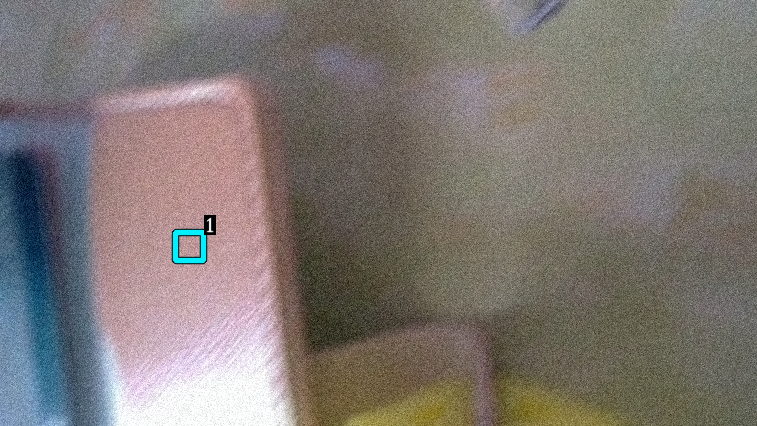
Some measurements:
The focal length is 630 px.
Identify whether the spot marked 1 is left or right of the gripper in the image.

left

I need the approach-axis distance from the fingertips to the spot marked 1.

1.1 inches

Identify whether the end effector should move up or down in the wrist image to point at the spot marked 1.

up

